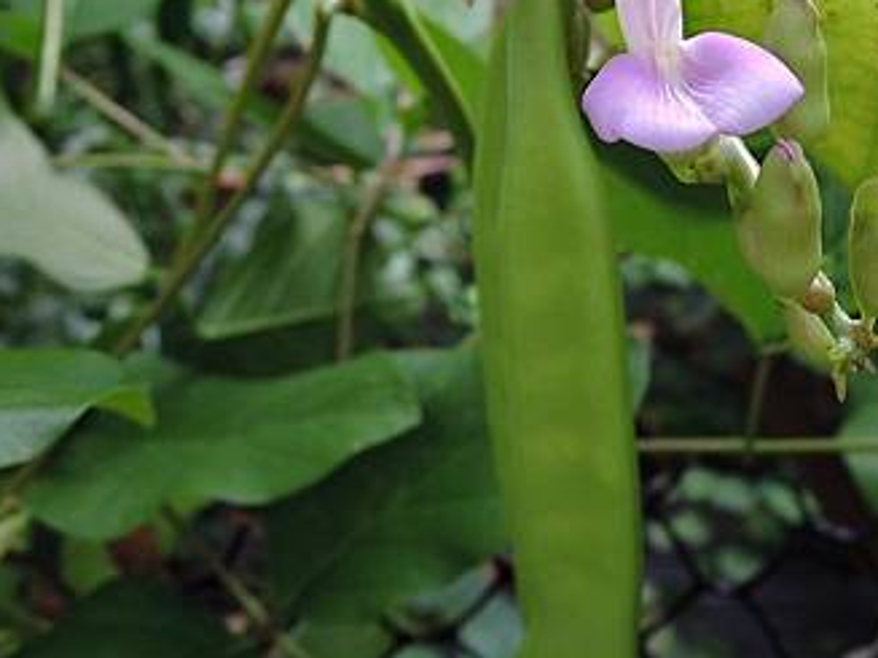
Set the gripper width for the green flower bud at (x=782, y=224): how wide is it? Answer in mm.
10 mm
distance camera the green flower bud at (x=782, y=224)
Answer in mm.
260 mm
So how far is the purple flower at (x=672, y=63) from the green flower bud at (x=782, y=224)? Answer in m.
0.025 m
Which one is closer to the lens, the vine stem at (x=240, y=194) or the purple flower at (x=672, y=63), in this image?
The purple flower
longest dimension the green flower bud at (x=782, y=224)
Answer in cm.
2.0 cm
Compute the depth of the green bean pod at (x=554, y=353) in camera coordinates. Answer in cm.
26.1 cm
